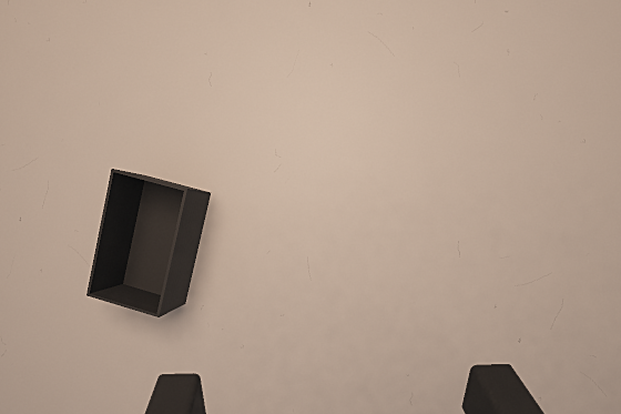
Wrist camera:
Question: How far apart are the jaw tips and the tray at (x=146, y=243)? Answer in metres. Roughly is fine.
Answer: about 0.28m

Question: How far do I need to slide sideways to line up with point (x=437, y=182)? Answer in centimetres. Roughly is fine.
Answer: right: 10cm

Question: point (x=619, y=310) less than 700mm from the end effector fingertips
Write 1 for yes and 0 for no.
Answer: 1

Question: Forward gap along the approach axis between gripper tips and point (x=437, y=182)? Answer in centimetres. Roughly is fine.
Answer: about 23cm

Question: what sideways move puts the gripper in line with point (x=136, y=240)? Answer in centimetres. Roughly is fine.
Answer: left: 13cm

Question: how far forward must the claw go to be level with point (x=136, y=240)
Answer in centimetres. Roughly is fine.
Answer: about 24cm

